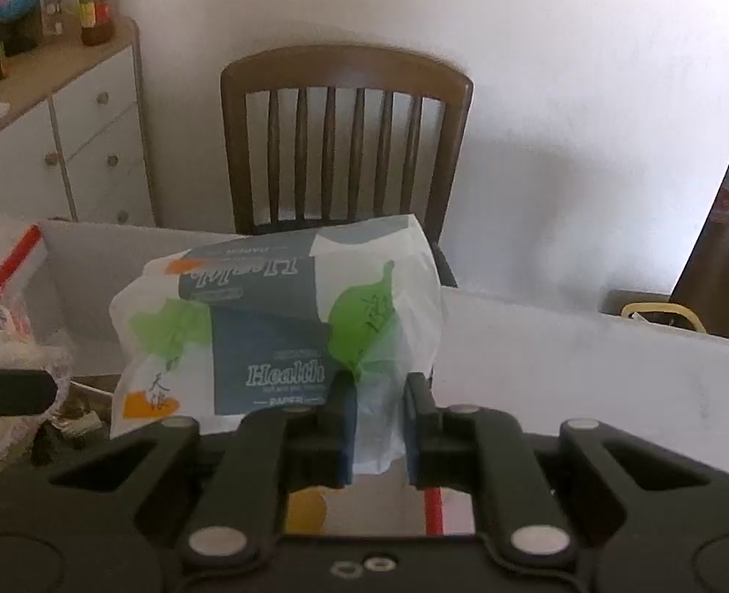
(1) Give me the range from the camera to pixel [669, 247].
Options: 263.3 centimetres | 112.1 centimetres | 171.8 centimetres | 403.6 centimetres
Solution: 112.1 centimetres
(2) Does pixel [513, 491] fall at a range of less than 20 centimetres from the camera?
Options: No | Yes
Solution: Yes
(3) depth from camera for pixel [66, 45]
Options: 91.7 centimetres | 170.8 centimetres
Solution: 91.7 centimetres
